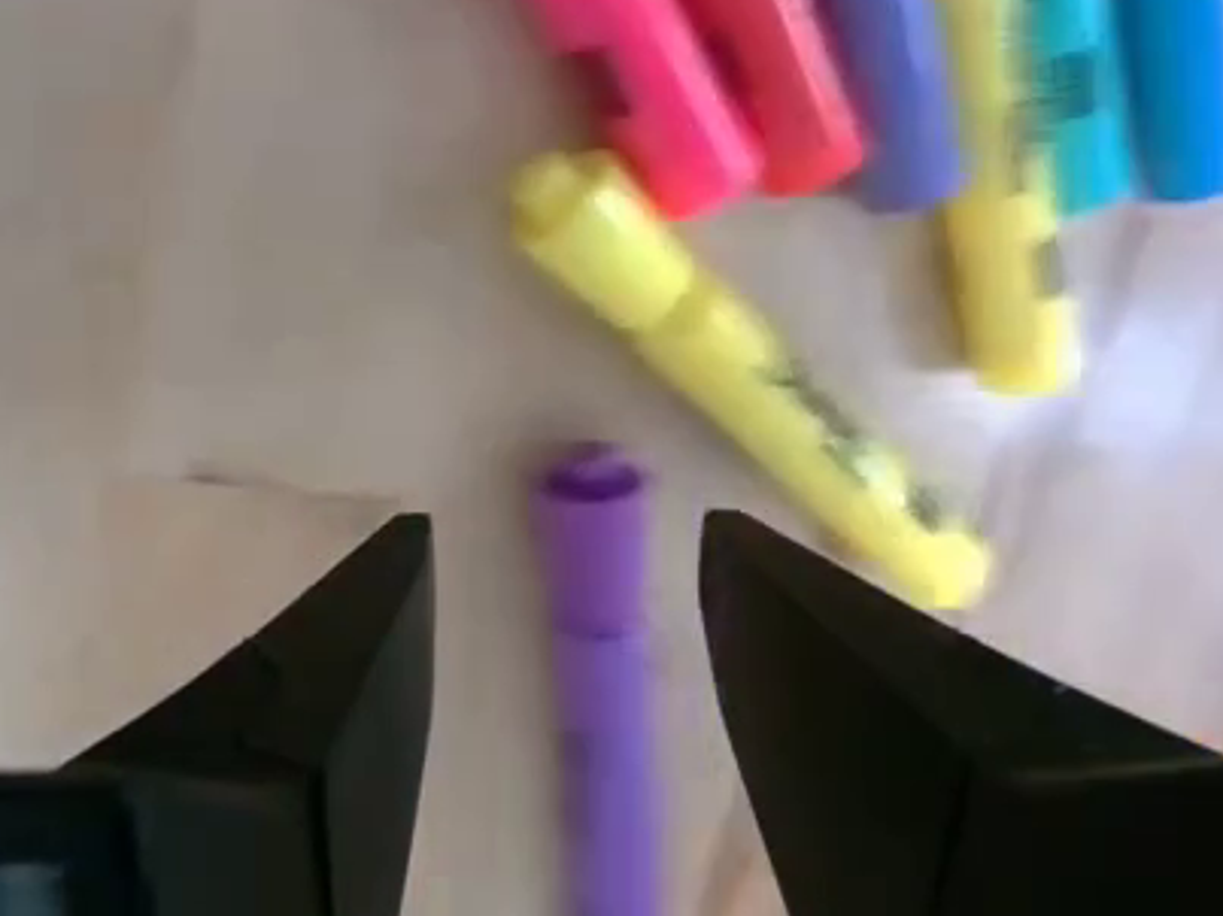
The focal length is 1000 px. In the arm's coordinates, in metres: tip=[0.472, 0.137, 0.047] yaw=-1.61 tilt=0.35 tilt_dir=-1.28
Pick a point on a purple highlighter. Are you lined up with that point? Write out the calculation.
Purple highlighter: at (590, 508)
Spot straight below the gripper: (449, 440)
Error right in the image ≈ 0.021 m
Error up in the image ≈ -0.012 m
Image right, in the arm's axes = (cos(yaw), sin(yaw)) = (cos(-1.61), sin(-1.61)) = (-0.039, -0.999)
Image up, in the arm's axes = (-sin(yaw), cos(yaw)) = (0.999, -0.039)
Move = error right × image right + error up × image up = 0.021 × (-0.039, -0.999) + (-0.012) × (0.999, -0.039) = (-0.013, -0.021) m
Goal = tip + move = (0.472, 0.137) + (-0.013, -0.021) = (0.459, 0.116) m
Length of the move = √((-0.013)² + (-0.021)²) = 0.025 m
Lined up (within 0.02 m)? 0.025 ≥ 0.02, so no
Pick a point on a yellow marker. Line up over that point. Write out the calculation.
Yellow marker: at (596, 238)
Spot straight below the gripper: (449, 440)
Error right in the image ≈ 0.019 m
Error up in the image ≈ 0.033 m
Image right, in the arm's axes = (cos(yaw), sin(yaw)) = (cos(-1.61), sin(-1.61)) = (-0.039, -0.999)
Image up, in the arm's axes = (-sin(yaw), cos(yaw)) = (0.999, -0.039)
Move = error right × image right + error up × image up = 0.019 × (-0.039, -0.999) + 0.033 × (0.999, -0.039) = (0.032, -0.020) m
Goal = tip + move = (0.472, 0.137) + (0.032, -0.020) = (0.504, 0.117) m
Length of the move = √(0.032² + (-0.020)²) = 0.038 m
Lined up to begin with (within 0.02 m)? 0.038 ≥ 0.02, so no
